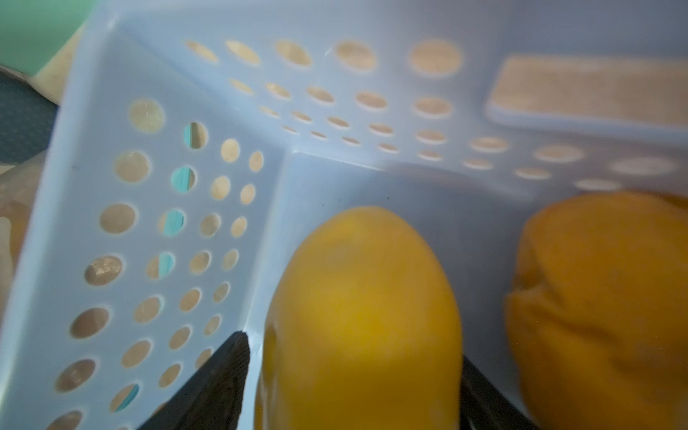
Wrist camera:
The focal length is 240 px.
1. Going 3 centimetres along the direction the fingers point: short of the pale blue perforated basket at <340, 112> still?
No.
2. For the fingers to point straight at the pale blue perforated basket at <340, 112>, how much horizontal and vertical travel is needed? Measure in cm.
Right by 0 centimetres, up by 8 centimetres.
